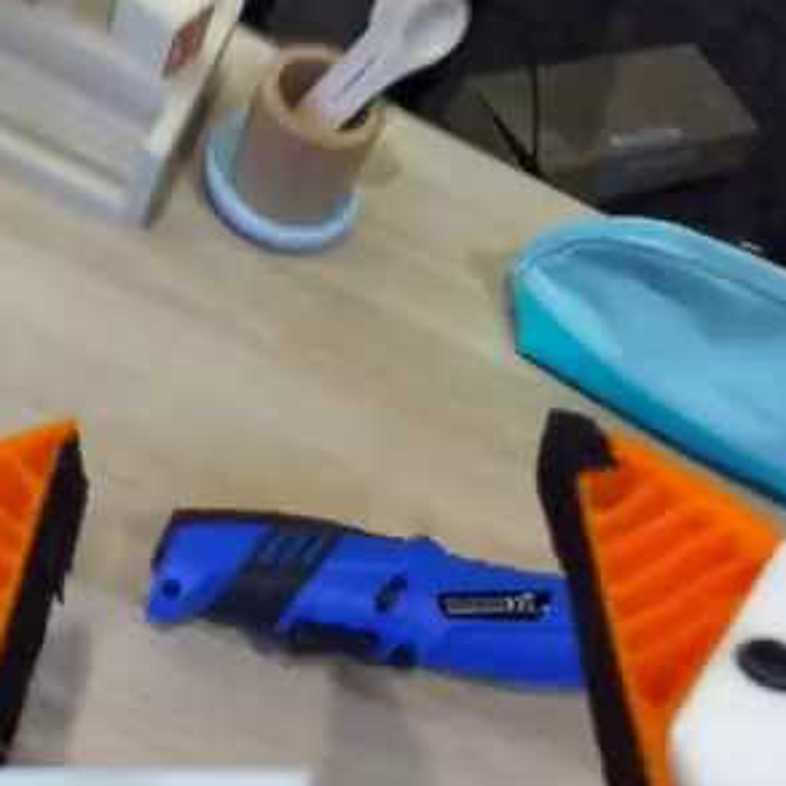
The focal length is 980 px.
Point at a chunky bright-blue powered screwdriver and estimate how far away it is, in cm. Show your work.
Location: (360, 594)
Endpoints: (361, 661), (378, 536)
Span in the image = √((378 - 361)² + (661 - 536)²) = 126 px
True span ≈ 4.7 cm
Depth = focal length × true span / span in the image = 980 × 4.7 / 126 = 36.6 cm
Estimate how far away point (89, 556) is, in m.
0.377
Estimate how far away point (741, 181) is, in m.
2.110
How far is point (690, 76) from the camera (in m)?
2.020
